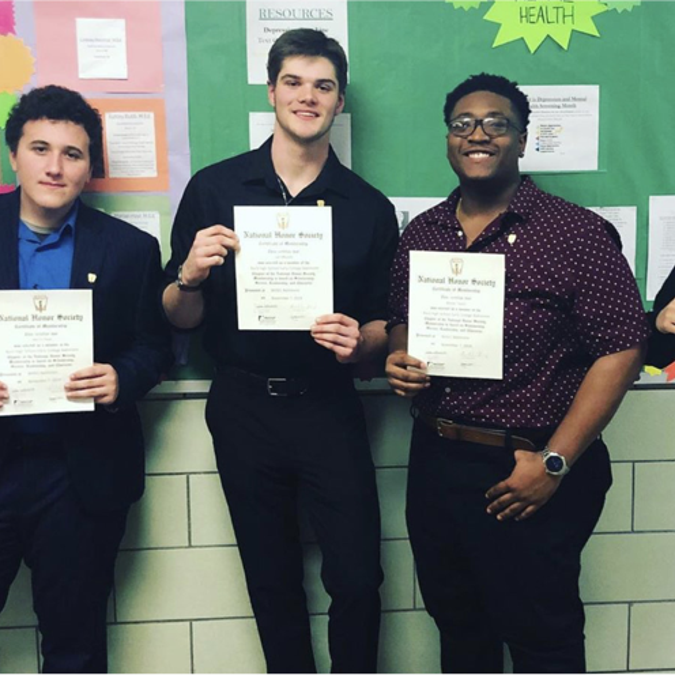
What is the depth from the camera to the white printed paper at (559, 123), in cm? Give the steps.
Edge pixels: (559, 85), (559, 172)
True span parallel to the image plane ≈ 22.7 cm
Span in pixels = 172 − 85 = 87 px
Focal length ≈ 780 px
Depth = focal length × true span ÷ span in pixels = 780 × 22.7 ÷ 87 = 203.5 cm
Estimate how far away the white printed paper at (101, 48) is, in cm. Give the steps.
Edge pixels: (101, 18), (101, 79)
True span parallel to the image plane ≈ 15.1 cm
Span in pixels = 79 − 18 = 61 px
Depth = focal length × true span ÷ span in pixels = 780 × 15.1 ÷ 61 = 193.1 cm
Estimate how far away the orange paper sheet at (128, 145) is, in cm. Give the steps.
Edge pixels: (128, 97), (128, 192)
True span parallel to the image plane ≈ 23.7 cm
Span in pixels = 192 − 97 = 95 px
Depth = focal length × true span ÷ span in pixels = 780 × 23.7 ÷ 95 = 194.6 cm
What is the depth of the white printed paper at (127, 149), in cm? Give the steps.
Edge pixels: (131, 111), (131, 178)
True span parallel to the image plane ≈ 16.8 cm
Span in pixels = 178 − 111 = 67 px
Depth = focal length × true span ÷ span in pixels = 780 × 16.8 ÷ 67 = 195.6 cm
